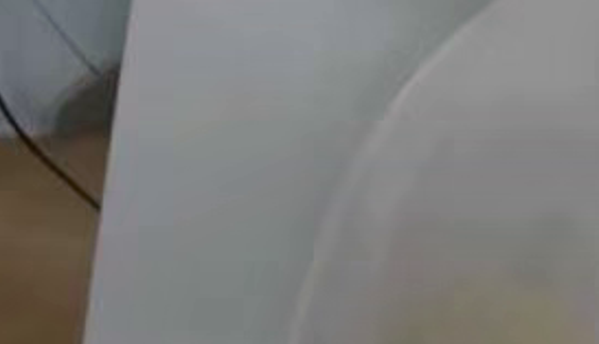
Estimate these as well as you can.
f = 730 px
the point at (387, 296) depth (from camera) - 23.1 cm
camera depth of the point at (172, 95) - 25.3 cm
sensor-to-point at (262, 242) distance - 24.8 cm
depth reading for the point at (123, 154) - 25.3 cm
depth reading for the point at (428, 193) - 23.2 cm
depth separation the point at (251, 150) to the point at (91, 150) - 73.9 cm
